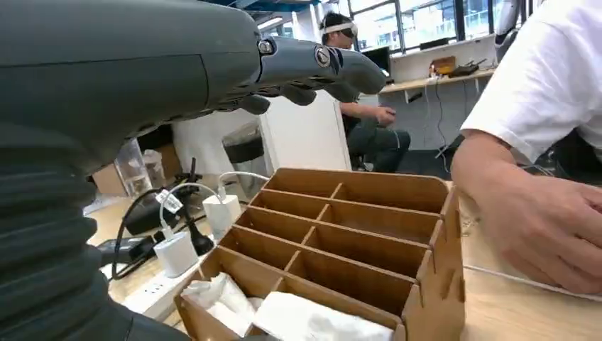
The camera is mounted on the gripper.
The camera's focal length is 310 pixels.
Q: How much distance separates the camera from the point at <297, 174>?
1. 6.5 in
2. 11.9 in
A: 2.
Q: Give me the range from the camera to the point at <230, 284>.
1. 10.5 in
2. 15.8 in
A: 1.
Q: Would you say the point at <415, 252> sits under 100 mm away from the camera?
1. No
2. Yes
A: 1.
